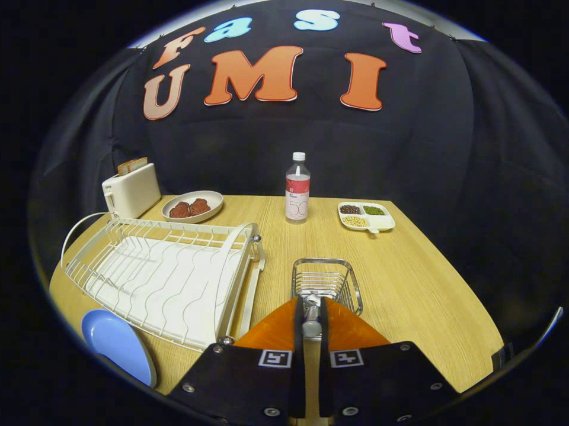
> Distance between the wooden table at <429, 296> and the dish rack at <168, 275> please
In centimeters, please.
46.0 cm
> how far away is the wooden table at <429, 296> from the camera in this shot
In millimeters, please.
220 mm
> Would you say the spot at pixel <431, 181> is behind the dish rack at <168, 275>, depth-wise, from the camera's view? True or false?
true
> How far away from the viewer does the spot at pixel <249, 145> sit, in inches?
25.8 in
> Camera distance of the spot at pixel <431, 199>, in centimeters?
63.6 cm
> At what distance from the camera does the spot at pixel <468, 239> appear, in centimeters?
49.7 cm
